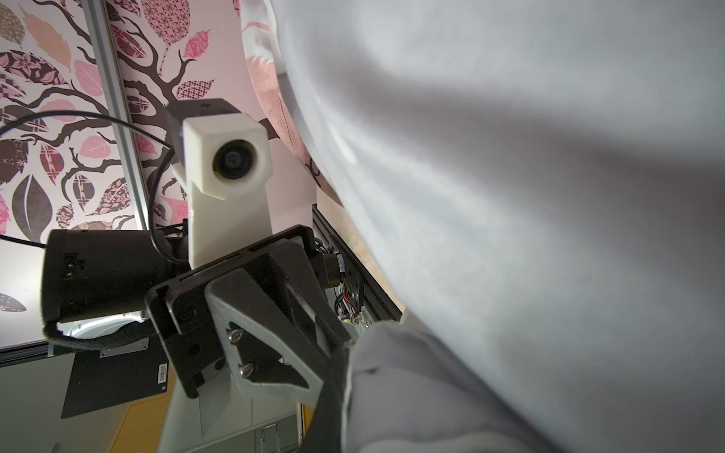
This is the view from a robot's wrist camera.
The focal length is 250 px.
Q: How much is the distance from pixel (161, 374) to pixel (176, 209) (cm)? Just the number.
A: 50.9
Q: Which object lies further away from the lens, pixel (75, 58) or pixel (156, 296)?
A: pixel (75, 58)
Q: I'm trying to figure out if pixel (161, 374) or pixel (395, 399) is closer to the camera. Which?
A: pixel (395, 399)
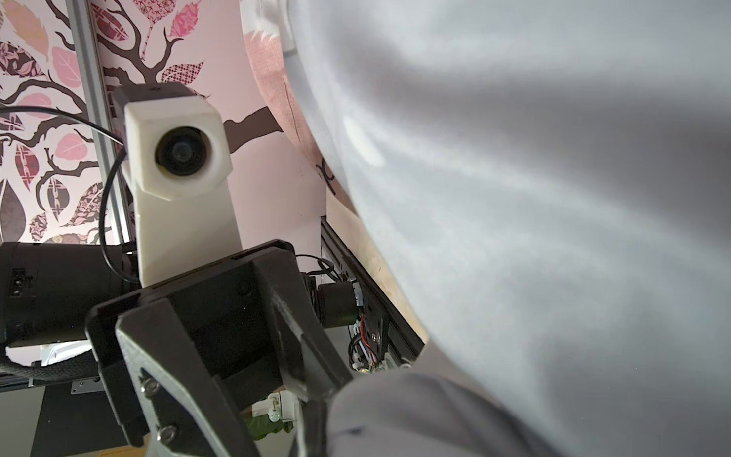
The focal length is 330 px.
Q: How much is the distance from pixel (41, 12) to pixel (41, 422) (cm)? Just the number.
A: 80.7
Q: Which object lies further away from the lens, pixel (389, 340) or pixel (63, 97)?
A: pixel (63, 97)
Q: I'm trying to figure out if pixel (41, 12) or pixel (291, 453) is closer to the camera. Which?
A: pixel (291, 453)
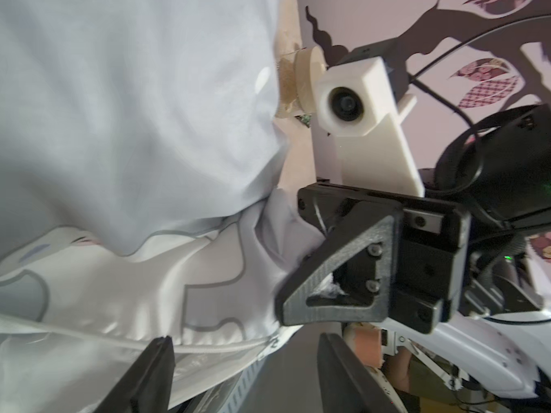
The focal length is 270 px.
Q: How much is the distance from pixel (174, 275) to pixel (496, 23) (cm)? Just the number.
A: 66.6
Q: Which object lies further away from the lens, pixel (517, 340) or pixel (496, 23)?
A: pixel (496, 23)
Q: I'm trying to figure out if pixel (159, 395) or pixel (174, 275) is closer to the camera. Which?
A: pixel (159, 395)
